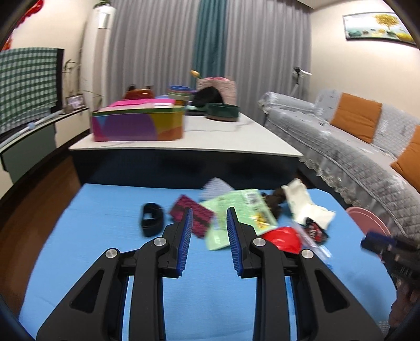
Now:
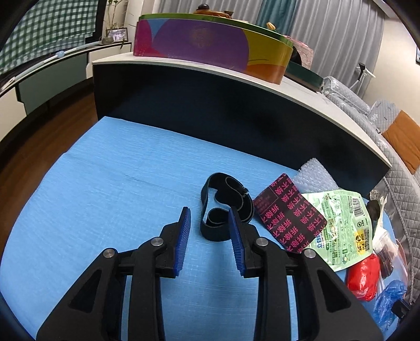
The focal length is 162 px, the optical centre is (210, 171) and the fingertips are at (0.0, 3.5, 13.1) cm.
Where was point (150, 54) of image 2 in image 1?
[102, 140]
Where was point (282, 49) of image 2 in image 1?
[175, 117]
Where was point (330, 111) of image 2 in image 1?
[229, 140]
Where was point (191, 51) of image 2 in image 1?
[124, 134]
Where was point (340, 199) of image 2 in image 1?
[232, 197]
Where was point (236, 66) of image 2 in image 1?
[151, 137]
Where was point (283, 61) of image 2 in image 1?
[179, 122]
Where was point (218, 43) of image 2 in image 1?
[137, 127]
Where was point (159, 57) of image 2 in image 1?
[108, 142]
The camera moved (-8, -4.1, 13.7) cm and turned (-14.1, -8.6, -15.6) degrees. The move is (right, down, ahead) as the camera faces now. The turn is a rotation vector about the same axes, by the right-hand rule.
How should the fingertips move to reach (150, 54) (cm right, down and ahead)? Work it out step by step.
Match in image 1: (102, 140)
Lens distortion: too large to triangulate
Estimated depth ≈ 18.4 cm
Right of the camera ≈ -9.0 cm
Down from the camera ≈ -17.5 cm
Offset = (right, down, depth) − fingertips = (-9.0, -17.5, 18.4) − (0.0, 3.5, 13.1) = (-9.0, -21.0, 5.3) cm
Between the fingers? no
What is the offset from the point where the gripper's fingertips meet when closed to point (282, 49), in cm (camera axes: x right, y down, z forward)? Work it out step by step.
Match in image 1: (175, 117)
Lens distortion: too large to triangulate
Estimated depth ≈ 15.1 cm
Right of the camera ≈ 9.4 cm
Down from the camera ≈ -15.8 cm
Offset = (right, down, depth) − fingertips = (9.4, -15.8, 15.1) − (0.0, 3.5, 13.1) = (9.4, -19.3, 2.0) cm
Between the fingers? no
